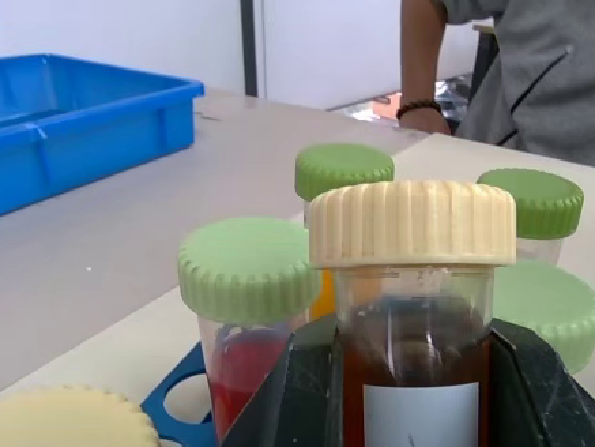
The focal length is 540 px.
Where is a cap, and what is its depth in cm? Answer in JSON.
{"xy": [247, 274], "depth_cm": 12.1}
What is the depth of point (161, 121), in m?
0.467
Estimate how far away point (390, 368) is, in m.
0.077
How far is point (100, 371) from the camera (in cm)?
25.1
